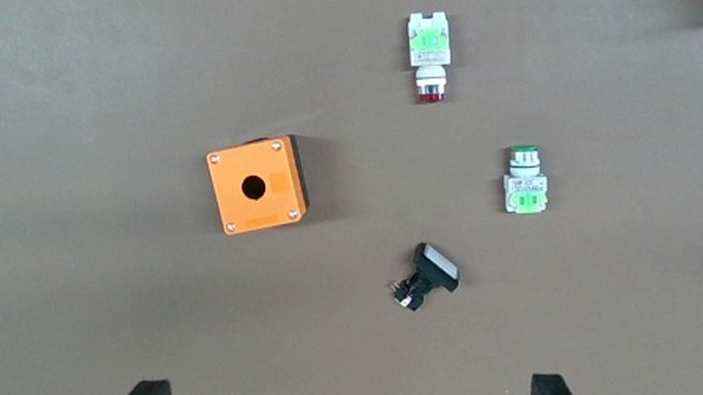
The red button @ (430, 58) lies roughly 44cm from the fingertips.
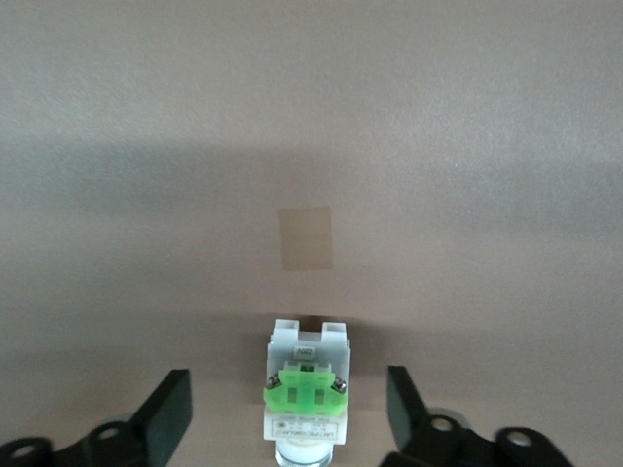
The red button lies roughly 1cm from the fingertips.
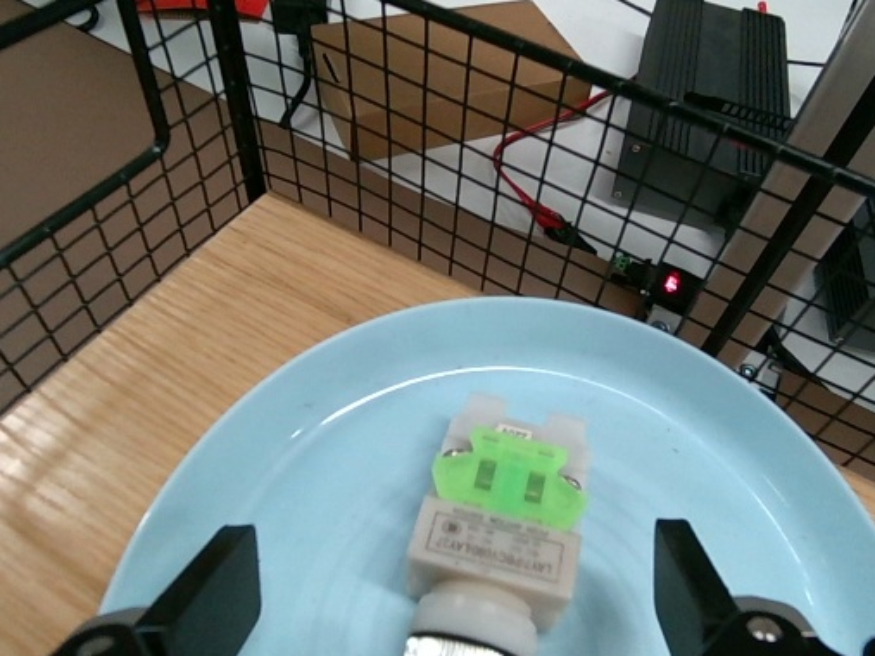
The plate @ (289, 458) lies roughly 5cm from the fingertips.
